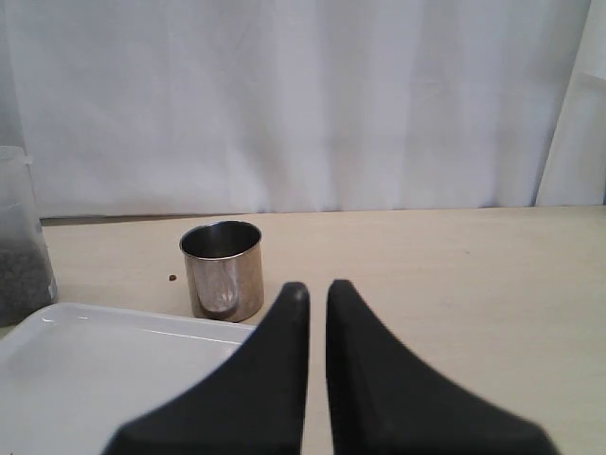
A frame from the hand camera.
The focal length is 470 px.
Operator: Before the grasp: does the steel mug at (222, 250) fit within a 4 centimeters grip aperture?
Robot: No.
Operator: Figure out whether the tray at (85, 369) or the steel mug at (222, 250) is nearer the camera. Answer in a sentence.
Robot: Weighing the steel mug at (222, 250) against the tray at (85, 369) for camera distance, the nearer is the tray.
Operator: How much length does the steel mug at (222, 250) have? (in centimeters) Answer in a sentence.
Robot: A ruler laid along the steel mug at (222, 250) would read about 10.9 centimeters.
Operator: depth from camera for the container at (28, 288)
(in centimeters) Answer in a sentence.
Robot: Measured from the camera, the container at (28, 288) is 48.3 centimeters away.
